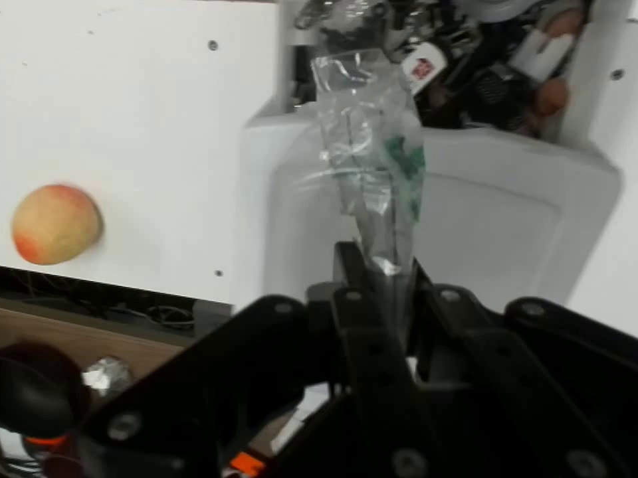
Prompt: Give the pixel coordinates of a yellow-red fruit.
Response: x=56, y=224

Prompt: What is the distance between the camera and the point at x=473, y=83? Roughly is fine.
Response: Depth: 25 centimetres.

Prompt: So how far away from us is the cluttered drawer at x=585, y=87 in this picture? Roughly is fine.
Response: Close to 36 centimetres.

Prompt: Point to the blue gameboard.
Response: I'd need a view that shows the blue gameboard, and this one doesn't.

